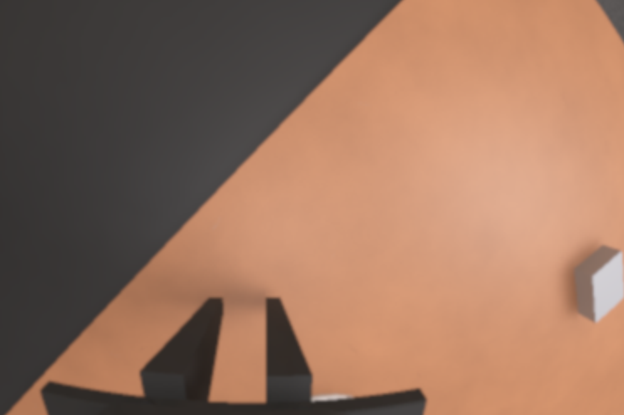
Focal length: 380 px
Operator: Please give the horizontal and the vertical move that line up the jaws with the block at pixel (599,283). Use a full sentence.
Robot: In its own frame, the gripper should go toward the block at pixel (599,283) by 0.187m right and 0.002m down.
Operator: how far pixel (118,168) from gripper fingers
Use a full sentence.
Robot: The distance from the fingertips to pixel (118,168) is 0.080m.
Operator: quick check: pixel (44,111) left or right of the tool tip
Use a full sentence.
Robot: To reach pixel (44,111), the hand has to go left.
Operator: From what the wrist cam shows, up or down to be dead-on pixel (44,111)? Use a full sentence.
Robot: In my own camera frame, to point at pixel (44,111) I have to go up.
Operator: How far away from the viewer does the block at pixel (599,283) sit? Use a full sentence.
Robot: Judging by eye, the block at pixel (599,283) is 0.136m from the camera.
